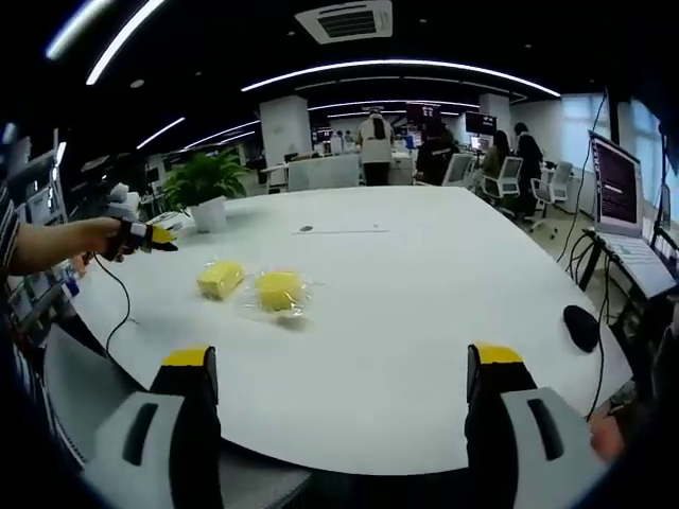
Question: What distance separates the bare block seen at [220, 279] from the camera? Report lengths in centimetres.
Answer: 39.4 centimetres.

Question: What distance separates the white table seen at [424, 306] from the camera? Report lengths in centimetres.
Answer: 32.9 centimetres.

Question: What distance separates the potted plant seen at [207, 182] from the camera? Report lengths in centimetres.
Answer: 69.3 centimetres.

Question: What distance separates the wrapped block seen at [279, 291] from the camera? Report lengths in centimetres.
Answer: 35.5 centimetres.

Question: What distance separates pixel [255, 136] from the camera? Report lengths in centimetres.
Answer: 466.6 centimetres.

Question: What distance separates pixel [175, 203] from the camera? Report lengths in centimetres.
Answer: 69.1 centimetres.

